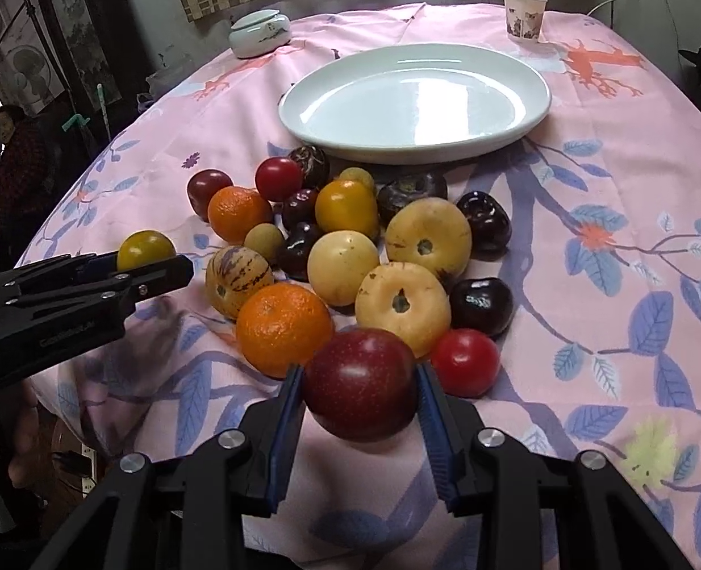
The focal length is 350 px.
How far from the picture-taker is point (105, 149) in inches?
18.09

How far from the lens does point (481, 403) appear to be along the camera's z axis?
13.5cm

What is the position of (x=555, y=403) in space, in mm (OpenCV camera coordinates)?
(85, 50, 122)

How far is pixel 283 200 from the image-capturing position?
0.227m

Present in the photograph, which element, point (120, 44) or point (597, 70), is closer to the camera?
point (597, 70)

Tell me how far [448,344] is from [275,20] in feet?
2.390

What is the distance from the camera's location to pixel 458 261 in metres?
0.169

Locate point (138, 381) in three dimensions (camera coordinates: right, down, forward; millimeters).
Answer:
(-126, 57, 173)

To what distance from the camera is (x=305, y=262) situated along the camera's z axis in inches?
7.78

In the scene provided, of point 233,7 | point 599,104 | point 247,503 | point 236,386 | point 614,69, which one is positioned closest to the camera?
point 247,503

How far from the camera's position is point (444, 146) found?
20.8 cm

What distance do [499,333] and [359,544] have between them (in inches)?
4.61

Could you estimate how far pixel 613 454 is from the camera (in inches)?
3.76

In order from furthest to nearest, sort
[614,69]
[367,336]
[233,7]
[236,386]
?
[233,7]
[614,69]
[236,386]
[367,336]

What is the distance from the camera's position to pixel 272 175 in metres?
0.220

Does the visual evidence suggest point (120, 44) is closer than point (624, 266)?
No

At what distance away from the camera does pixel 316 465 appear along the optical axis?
4.72 inches

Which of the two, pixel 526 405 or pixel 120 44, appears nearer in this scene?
pixel 526 405

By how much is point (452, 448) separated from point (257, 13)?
2.697 feet

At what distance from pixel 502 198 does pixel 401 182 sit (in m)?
0.070

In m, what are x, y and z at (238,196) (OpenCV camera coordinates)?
(-0.075, -0.059, 0.220)

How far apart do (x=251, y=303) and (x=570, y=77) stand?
1.396 feet

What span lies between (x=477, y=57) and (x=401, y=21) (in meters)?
0.331
